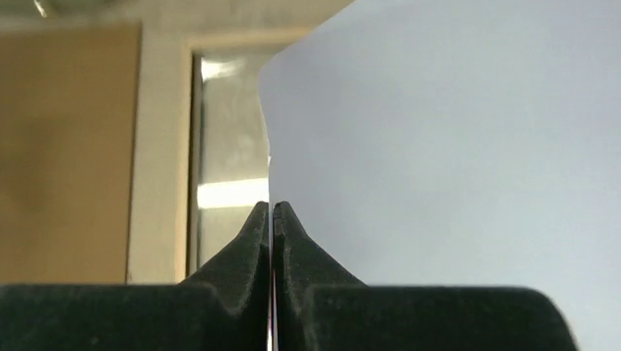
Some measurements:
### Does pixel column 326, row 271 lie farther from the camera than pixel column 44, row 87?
No.

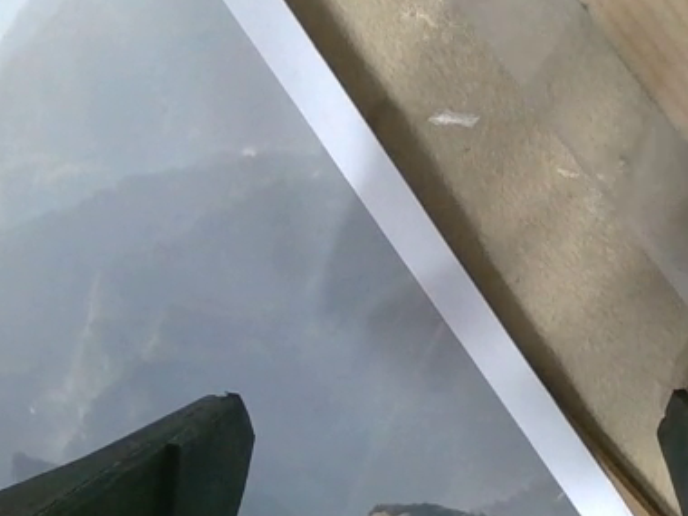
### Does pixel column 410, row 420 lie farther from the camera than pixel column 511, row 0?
Yes.

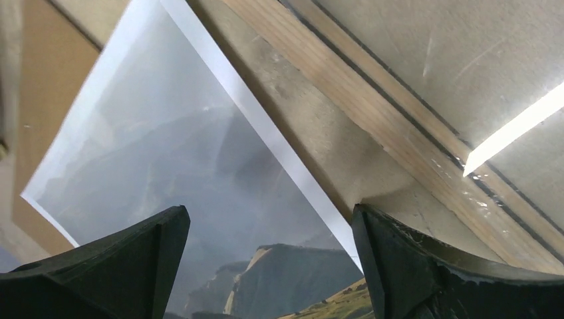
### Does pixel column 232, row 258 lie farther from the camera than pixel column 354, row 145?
Yes.

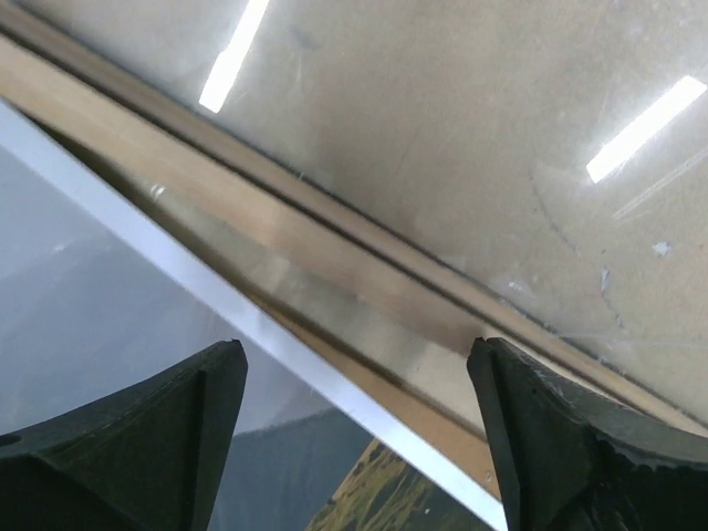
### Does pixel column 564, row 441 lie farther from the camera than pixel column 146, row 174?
No.

